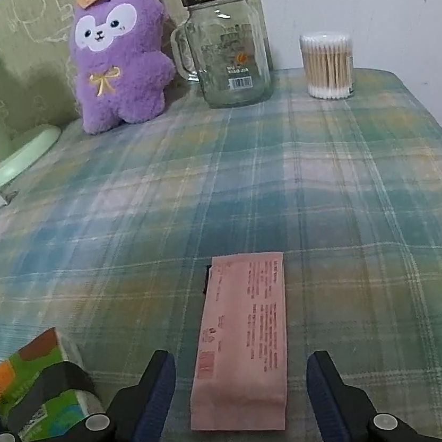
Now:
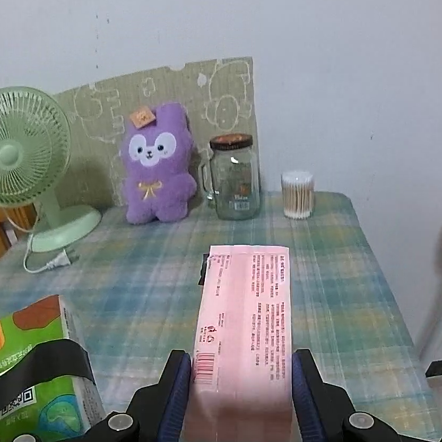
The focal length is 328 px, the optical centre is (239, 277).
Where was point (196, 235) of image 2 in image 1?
[171, 133]
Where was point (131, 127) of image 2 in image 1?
[78, 10]
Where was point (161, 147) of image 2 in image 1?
[115, 22]
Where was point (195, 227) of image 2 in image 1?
[172, 123]
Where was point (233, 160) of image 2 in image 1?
[220, 15]
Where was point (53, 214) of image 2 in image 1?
[0, 144]
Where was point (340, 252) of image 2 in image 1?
[410, 146]
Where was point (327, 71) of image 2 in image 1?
out of view
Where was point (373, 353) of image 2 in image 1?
out of view
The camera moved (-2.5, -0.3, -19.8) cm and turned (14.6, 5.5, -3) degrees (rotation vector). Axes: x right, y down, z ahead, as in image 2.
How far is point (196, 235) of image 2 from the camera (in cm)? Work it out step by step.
Match in image 1: (171, 133)
Lens distortion: too large to triangulate
Depth ≈ 53.3 cm
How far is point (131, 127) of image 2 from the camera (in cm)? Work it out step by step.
Match in image 1: (78, 10)
Lens distortion: too large to triangulate
Depth ≈ 54.1 cm
